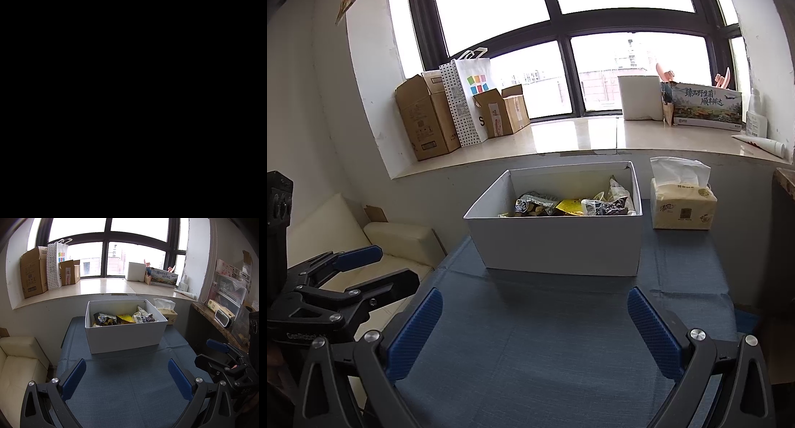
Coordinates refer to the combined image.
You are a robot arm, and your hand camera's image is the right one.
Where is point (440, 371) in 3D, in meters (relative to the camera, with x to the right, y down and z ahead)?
(-0.136, 0.232, 0.250)

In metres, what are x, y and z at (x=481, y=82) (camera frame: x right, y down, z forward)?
(-0.232, -0.616, 0.893)

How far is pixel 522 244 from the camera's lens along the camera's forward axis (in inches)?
14.17

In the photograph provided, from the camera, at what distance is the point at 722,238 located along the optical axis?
1.527 ft

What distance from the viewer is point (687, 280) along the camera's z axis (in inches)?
11.17

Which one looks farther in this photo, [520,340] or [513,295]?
[513,295]

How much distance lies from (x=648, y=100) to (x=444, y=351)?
0.939m

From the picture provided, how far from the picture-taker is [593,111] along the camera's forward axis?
3.122 ft

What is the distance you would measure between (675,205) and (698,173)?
85 mm

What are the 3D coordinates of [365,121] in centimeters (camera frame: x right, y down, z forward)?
(-72.2, -41.4, 71.2)

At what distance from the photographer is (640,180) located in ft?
1.627

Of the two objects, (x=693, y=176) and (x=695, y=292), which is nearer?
(x=695, y=292)

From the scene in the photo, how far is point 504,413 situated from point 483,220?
11.39 inches

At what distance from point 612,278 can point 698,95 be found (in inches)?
27.66

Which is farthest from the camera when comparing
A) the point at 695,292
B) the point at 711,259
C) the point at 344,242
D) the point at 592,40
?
the point at 344,242

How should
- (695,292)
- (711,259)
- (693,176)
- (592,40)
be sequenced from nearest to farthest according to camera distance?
(695,292)
(711,259)
(693,176)
(592,40)

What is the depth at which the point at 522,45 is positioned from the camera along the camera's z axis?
2.806 feet

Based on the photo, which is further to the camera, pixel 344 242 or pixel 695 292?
pixel 344 242

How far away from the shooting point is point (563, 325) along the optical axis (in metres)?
0.288

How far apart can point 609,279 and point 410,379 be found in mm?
365

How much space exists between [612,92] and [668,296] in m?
0.939

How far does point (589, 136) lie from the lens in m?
0.624

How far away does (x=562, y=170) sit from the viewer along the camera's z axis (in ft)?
1.591
